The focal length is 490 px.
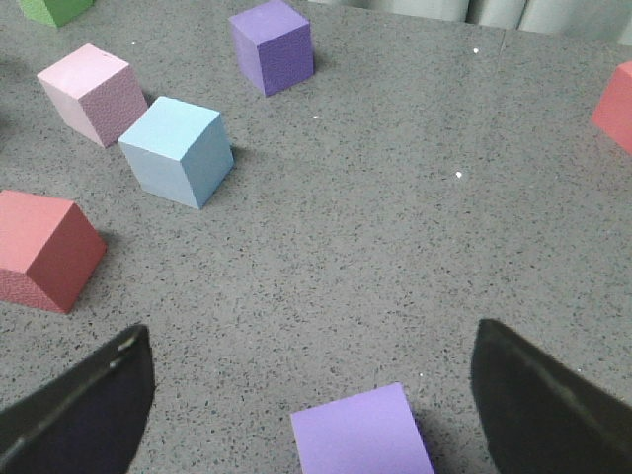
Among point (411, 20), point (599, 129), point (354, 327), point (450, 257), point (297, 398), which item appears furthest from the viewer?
point (411, 20)

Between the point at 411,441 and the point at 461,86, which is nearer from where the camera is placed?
the point at 411,441

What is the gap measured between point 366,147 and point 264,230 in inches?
5.08

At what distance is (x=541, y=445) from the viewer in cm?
8.7

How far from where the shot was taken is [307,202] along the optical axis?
0.416 metres

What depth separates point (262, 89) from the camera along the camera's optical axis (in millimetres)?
501

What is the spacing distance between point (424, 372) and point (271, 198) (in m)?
0.190

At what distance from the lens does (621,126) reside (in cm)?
42.5

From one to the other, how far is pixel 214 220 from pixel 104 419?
32.4cm

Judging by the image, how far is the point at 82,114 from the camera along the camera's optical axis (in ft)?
1.435

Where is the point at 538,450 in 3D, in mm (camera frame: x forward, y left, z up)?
(88, -40, -40)

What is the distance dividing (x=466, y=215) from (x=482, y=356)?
0.303 meters

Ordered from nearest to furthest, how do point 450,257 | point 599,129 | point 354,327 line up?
point 354,327
point 450,257
point 599,129

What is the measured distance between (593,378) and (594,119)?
250 millimetres

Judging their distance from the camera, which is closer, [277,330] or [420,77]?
[277,330]

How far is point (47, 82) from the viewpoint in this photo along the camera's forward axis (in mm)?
438

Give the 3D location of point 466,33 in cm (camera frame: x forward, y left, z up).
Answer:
(54.8, -17.2, 21.5)

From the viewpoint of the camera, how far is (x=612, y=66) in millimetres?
498

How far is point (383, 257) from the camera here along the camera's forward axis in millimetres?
379

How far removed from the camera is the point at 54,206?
349 millimetres

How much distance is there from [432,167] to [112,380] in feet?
1.236

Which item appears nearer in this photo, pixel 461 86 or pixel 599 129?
pixel 599 129

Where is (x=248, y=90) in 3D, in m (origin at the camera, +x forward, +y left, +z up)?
(0.511, 0.068, 0.142)
